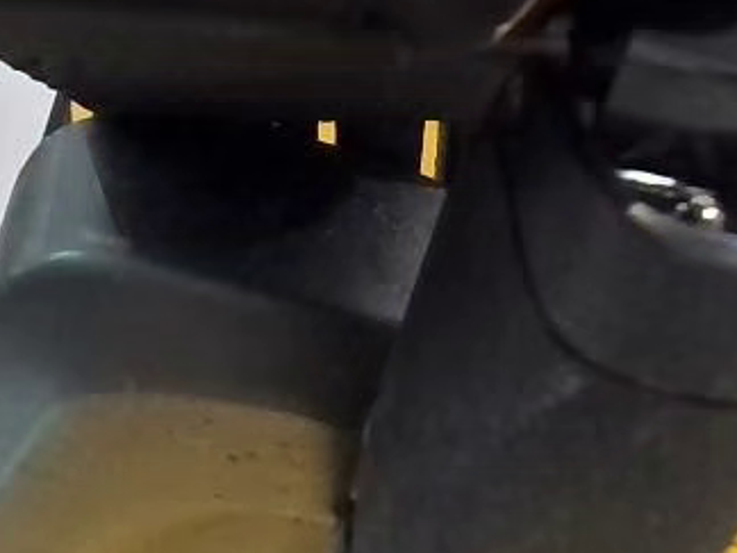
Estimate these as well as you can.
Using depth, how far is the point at (x=242, y=440) from the point at (x=446, y=315)?
3.4 centimeters
How far away from the viewer does the point at (x=89, y=26) sit?
6.1 centimeters
How far is the point at (x=660, y=290) from where the picture was taken?
6.2 centimeters
What's the 3D distance the point at (x=660, y=290) to the point at (x=396, y=390)?
3.5 centimeters
Depth to the point at (x=396, y=390), please.
8.6 centimeters
Need to know the nearer one: the point at (x=262, y=246) or the point at (x=535, y=137).
the point at (x=535, y=137)
